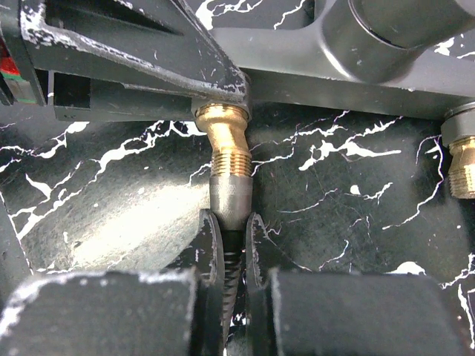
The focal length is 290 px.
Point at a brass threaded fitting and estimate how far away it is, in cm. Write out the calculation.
Location: (462, 148)
Opposite edges: (462, 139), (462, 198)
Size in the image = 198 − 139 = 59 px
True size ≈ 3.3 cm
Depth = focal length × true size / size in the image = 290 × 3.3 / 59 = 16.2 cm
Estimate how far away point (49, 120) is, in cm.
19.6
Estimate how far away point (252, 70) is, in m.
0.139
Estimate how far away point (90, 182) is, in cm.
18.6
